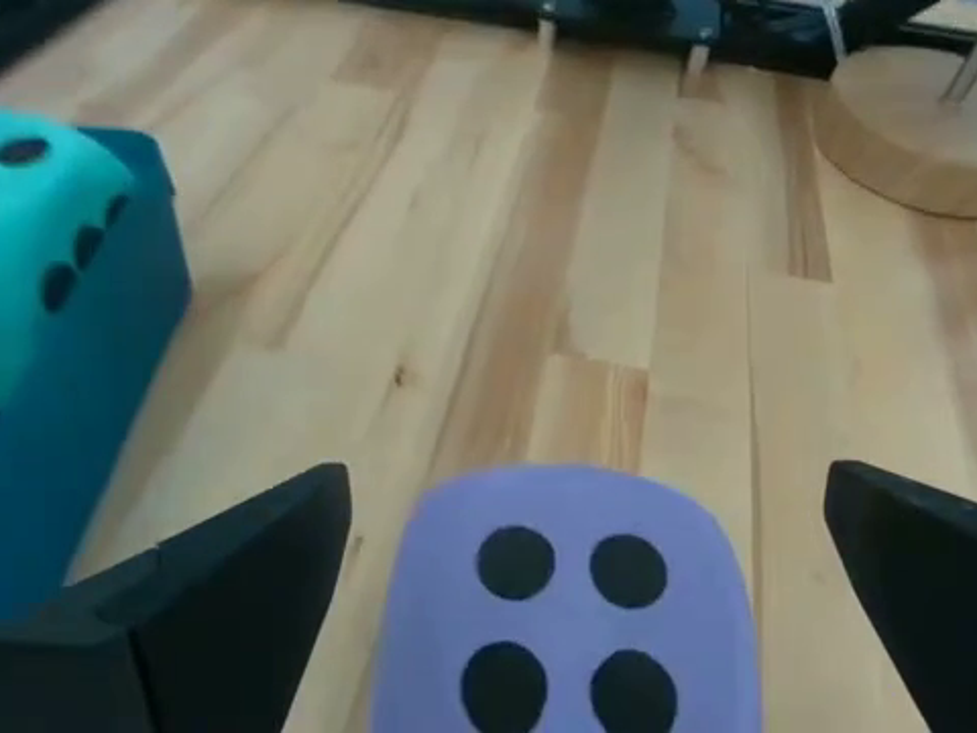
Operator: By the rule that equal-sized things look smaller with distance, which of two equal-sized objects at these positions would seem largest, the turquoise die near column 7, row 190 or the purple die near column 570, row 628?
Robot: the purple die
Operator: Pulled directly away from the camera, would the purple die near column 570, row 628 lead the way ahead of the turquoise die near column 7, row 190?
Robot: no
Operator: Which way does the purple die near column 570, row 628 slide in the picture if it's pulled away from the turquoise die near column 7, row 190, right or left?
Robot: right
